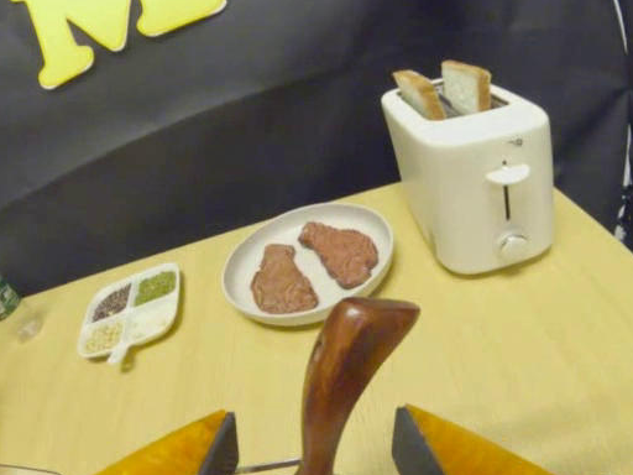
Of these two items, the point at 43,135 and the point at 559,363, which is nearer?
the point at 559,363

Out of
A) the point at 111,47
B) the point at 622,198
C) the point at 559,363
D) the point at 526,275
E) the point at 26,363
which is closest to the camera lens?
the point at 559,363

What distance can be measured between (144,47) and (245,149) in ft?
0.890

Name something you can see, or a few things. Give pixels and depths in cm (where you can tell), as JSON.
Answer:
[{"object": "plate", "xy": [366, 229], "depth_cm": 48.1}, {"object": "wooden table", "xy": [564, 365], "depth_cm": 24.8}, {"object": "wooden spoon", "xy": [334, 390]}, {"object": "white toaster", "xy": [479, 181], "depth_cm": 29.9}]

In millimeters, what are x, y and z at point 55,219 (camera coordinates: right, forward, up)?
(-512, 659, 49)

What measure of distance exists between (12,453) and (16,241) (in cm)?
53.3

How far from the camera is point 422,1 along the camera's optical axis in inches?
20.89

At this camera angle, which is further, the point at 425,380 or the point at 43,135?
the point at 43,135

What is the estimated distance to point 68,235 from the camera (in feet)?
2.224

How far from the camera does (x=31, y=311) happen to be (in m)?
0.539

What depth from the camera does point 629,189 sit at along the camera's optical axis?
69.5 centimetres

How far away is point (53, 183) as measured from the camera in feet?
2.054

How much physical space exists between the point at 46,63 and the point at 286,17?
43.5cm

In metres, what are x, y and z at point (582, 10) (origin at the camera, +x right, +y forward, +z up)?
(0.511, 0.502, 0.507)

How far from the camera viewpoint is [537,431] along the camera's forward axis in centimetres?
21.3

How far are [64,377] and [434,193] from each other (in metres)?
0.506

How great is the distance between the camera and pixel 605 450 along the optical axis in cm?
17.4

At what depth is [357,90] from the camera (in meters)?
0.606
